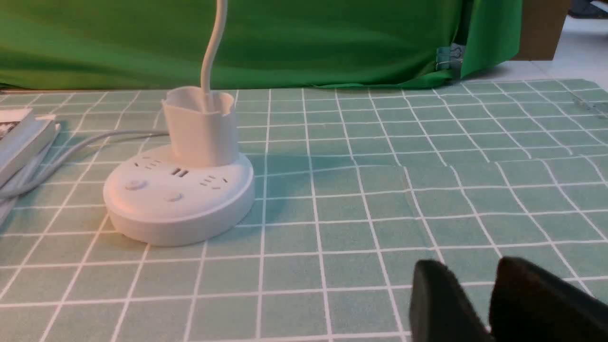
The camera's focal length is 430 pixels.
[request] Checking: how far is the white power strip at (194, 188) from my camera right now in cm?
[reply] 38 centimeters
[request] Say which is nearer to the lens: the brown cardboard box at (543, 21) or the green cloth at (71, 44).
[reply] the green cloth
